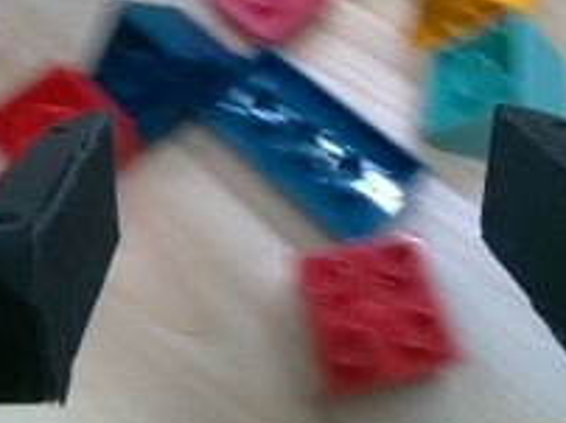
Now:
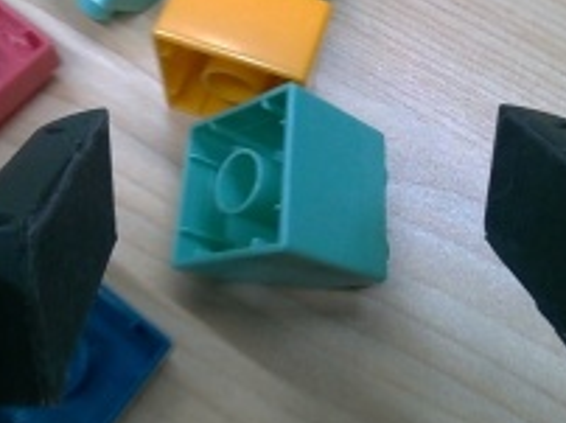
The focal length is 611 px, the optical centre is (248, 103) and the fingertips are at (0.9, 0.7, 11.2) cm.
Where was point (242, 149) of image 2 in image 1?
[478, 57]
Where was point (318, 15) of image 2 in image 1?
out of view
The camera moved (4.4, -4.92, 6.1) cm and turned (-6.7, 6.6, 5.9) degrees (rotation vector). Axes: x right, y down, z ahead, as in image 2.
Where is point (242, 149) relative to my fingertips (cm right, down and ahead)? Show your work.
Same point in image 1: (478, 57)
Lens distortion: small
Without the rotation = (478, 57) rotated by (6.7, -6.6, -5.9) degrees = (395, -32)
Shift in y = -32 - 149 = -181 px
Pixels from centre = -32 - 103 = -135 px
Depth = (focal length · move down - pixels from centre · move ahead) / shift = (611 · (-4.92) - (-135) · 6.1) / (-181) = (-3006.12 - (-823.5)) / (-181) = -2182.62 / (-181) = 12.1 cm
Right of the camera = (x - centre x) · depth / focal length = (242 - 248) · 12.1 / 611 = -0.1 cm
Down from the camera = (y - centre y) · depth / focal length = (149 - 103) · 12.1 / 611 = 0.9 cm
From the fingertips = (right, down, depth) - fingertips = (-0.1, 0.9, 12.1) - (0.9, 0.7, 11.2) = (-1.0, 0.2, 0.9) cm
Between the fingers? maybe
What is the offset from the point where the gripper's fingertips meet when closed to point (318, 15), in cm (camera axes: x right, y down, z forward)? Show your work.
Same point in image 1: out of view, so can't triangulate
Depth by eye ≈ 12.0 cm
Right of the camera = (x - centre x) · depth / focal length = (318 - 248) · 12.0 / 611 = 1.4 cm
Down from the camera = (y - centre y) · depth / focal length = (15 - 103) · 12.0 / 611 = -1.7 cm
From the fingertips = (right, down, depth) - fingertips = (1.4, -1.7, 12.0) - (0.9, 0.7, 11.2) = (0.5, -2.4, 0.8) cm
Between the fingers? no
